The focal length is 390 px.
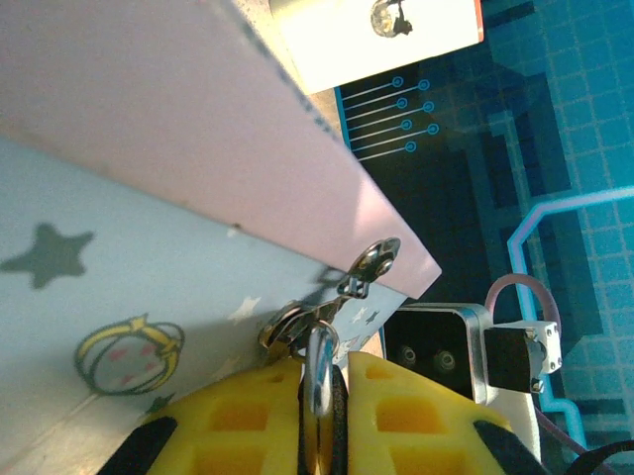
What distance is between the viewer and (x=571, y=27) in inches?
21.25

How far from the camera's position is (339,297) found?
85mm

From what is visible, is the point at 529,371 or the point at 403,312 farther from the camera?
the point at 403,312

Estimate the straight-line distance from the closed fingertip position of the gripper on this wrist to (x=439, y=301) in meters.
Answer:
0.551

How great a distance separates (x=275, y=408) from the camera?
66 millimetres

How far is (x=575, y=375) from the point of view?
533 mm

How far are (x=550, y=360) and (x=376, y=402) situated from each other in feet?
0.433

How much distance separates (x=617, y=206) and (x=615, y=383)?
24.0 centimetres

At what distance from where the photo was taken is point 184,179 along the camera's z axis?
41 mm

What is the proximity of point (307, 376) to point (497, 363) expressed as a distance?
11.7 centimetres

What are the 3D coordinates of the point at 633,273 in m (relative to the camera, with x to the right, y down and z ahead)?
(0.423, 0.049, 0.510)

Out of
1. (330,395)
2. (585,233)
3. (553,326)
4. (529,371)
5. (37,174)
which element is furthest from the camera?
(585,233)

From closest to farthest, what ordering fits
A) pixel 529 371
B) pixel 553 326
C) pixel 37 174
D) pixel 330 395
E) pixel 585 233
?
pixel 37 174
pixel 330 395
pixel 529 371
pixel 553 326
pixel 585 233

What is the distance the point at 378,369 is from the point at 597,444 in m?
0.631

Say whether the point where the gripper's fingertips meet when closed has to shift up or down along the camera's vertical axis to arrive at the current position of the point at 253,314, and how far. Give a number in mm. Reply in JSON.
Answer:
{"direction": "up", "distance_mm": 21}

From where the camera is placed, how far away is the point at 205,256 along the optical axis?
5.0cm

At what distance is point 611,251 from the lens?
20.42 inches

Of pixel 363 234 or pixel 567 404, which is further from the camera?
pixel 567 404

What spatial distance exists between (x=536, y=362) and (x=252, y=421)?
128mm

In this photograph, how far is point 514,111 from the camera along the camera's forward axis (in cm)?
56.6

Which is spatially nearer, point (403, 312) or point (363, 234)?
point (363, 234)

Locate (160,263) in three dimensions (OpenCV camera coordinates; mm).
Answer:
(-19, 3, 47)

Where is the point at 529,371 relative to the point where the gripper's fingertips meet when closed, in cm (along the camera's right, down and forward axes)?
(8.0, 1.7, 5.3)

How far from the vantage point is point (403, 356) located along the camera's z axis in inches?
6.81

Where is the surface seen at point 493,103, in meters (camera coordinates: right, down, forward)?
(0.266, -0.201, 0.577)

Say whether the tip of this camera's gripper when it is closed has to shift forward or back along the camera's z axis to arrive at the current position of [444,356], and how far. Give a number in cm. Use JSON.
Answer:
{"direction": "forward", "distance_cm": 6.6}

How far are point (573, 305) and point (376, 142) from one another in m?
0.379
